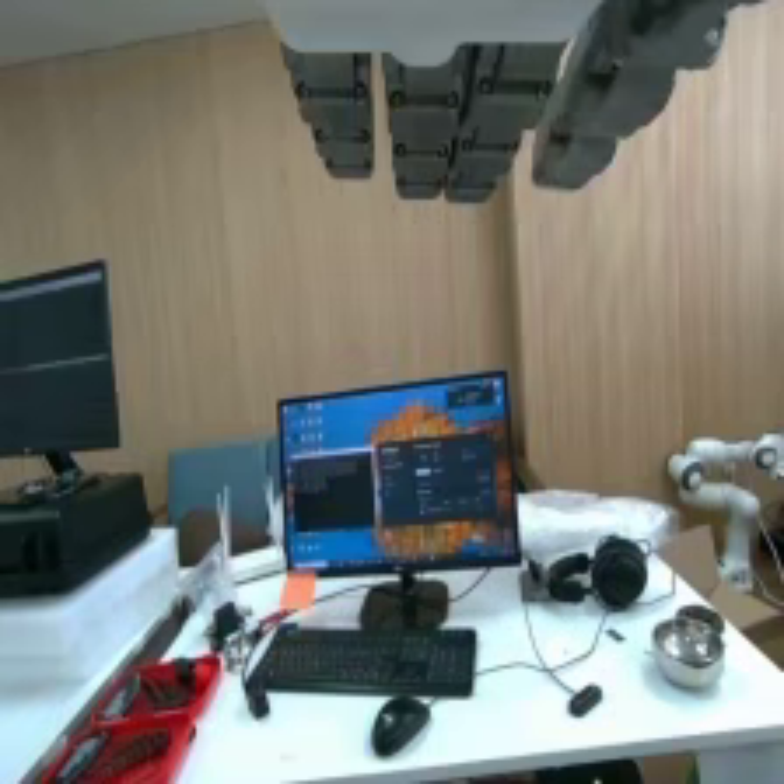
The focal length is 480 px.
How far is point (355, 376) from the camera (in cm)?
277.7
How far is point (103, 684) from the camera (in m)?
1.02
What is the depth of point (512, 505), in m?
1.05
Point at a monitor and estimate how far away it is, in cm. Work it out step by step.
Position in the image: (407, 481)
Endpoints: (286, 500), (513, 485)
Size in pixels = sqrt((513 - 286)**2 + (500 - 485)**2) = 227 px
Actual size ~ 52.7 cm
Depth = focal length * actual size / size in pixels = 480 * 52.7 / 227 = 111.4 cm
